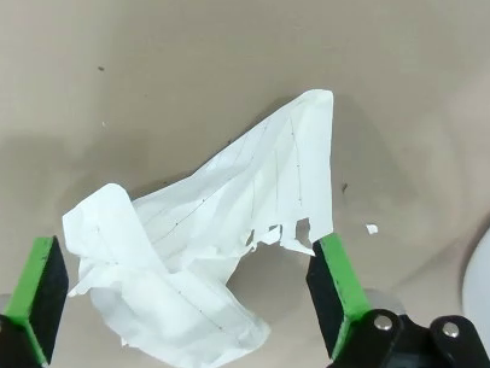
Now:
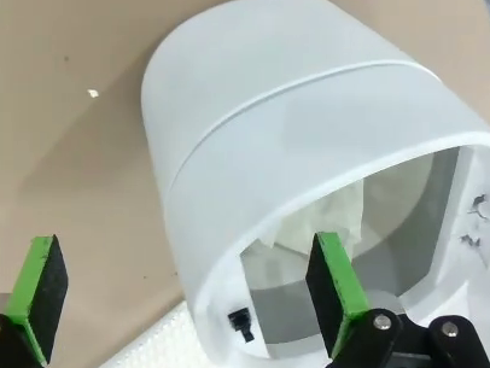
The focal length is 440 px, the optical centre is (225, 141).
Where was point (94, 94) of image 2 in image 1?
[377, 233]
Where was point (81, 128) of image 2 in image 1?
hidden
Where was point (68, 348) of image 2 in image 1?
out of view
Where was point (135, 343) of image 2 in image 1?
out of view
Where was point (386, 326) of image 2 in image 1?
on the gripper
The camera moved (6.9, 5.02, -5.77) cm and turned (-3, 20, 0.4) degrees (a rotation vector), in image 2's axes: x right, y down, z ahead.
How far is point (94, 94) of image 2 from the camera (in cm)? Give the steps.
Match in image 1: (377, 233)
Lens distortion: too large to triangulate
Depth ≈ 22.4 cm
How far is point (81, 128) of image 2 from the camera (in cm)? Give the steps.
Match in image 1: hidden, so can't triangulate
Depth ≈ 23.3 cm
